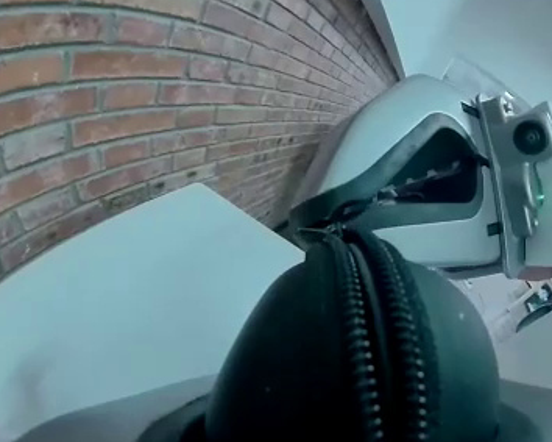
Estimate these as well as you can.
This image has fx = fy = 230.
How far is the spot at (484, 67) from the spot at (460, 60)? Measure in inches. Round it. Spell it out.
=> eleven inches
How far away from the viewer does the spot at (278, 88) sit? Measure in inches. Round it. Spell it out.
=> thirty-one inches
Need to know the nearer one: the spot at (300, 97) or the spot at (460, 60).
=> the spot at (300, 97)
Quick sanity check: the spot at (275, 186) more than 110 inches out from the camera? Reply YES or NO.
=> NO
Distance of the spot at (484, 67) from the lens? Measure in inches. Round it. Spell it out.
=> seventy-two inches
the camera and the spot at (272, 57) more than 12 inches apart? Reply YES or NO.
=> YES
Say the depth of the spot at (509, 181). Measure in inches. Round it. Spell it out.
=> three inches
